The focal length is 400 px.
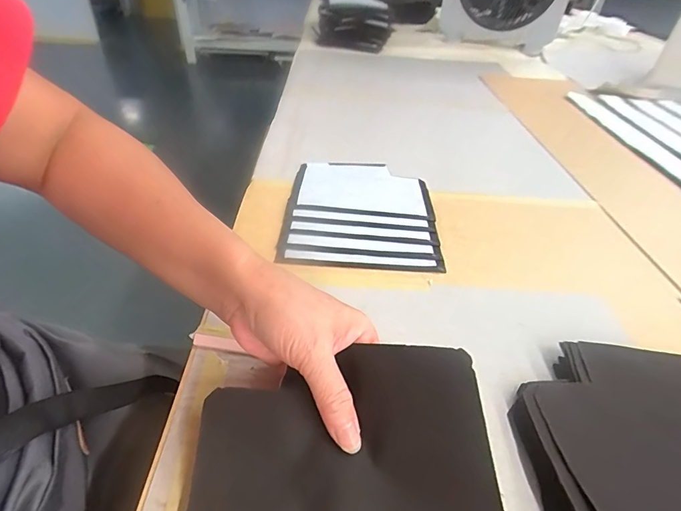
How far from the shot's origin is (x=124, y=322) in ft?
1.719

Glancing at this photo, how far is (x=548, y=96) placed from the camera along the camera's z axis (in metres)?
0.838

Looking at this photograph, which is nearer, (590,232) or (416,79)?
(590,232)

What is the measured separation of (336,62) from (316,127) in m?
0.186

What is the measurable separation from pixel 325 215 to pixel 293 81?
84.6 cm

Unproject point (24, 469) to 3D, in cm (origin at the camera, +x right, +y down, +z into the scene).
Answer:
(-21.0, 14.2, 26.1)

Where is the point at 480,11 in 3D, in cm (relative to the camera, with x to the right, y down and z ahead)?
(39.4, -68.9, 112.5)

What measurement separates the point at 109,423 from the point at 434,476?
290mm

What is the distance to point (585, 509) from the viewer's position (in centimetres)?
22.1

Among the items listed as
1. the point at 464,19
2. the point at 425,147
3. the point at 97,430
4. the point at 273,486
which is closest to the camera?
the point at 273,486

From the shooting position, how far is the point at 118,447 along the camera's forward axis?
1.141ft

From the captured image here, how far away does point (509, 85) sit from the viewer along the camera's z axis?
86.4 centimetres

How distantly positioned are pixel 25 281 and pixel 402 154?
0.838 metres

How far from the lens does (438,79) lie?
0.960 metres

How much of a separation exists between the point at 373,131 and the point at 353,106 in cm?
9.2

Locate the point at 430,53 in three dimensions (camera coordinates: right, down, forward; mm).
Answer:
(246, -553, 1088)

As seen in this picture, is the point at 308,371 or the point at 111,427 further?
the point at 111,427

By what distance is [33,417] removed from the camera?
266mm

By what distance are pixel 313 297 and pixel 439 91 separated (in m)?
0.826

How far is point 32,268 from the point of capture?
0.499 meters

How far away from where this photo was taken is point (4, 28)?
0.241 metres

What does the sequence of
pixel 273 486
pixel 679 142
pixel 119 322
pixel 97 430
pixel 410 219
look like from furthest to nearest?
pixel 679 142 > pixel 119 322 > pixel 410 219 > pixel 97 430 > pixel 273 486

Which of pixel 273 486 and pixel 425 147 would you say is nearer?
pixel 273 486
